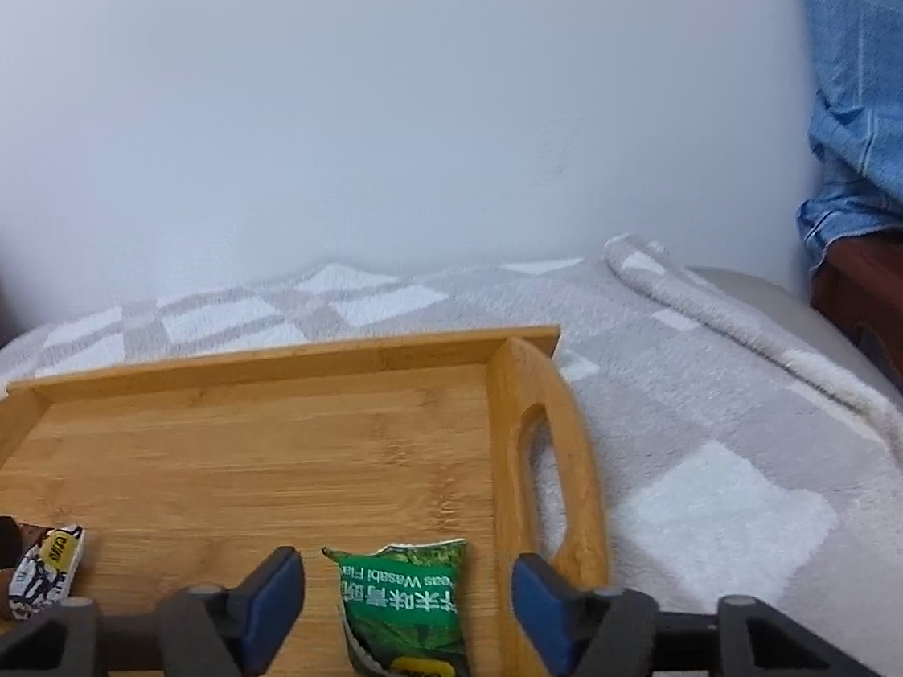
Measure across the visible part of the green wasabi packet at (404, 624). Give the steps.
Physical span ≈ 3.6 cm
Opposite edges: (343, 628), (460, 622)
Span in the image = √((460 − 343)² + (628 − 622)²) = 117 px
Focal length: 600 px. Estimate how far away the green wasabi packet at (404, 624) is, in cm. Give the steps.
Distance from the camera = focal length × physical span ÷ span in the image = 600 × 3.6 ÷ 117 = 18.5 cm
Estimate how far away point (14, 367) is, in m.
0.489
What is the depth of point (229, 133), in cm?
51.5
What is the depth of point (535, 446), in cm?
26.3
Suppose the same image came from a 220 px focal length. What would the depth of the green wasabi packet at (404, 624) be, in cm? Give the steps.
Distance from the camera = focal length × physical span ÷ span in the image = 220 × 3.6 ÷ 117 = 6.8 cm
